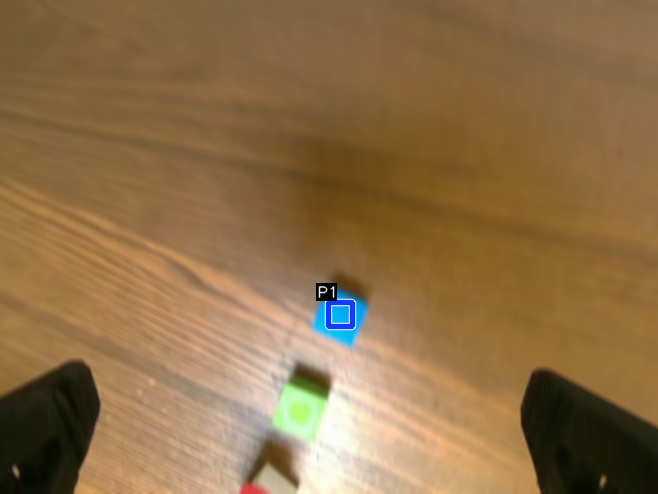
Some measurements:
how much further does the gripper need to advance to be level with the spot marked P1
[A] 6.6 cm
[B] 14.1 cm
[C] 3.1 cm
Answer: B
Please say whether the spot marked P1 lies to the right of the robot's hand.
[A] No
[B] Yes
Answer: B
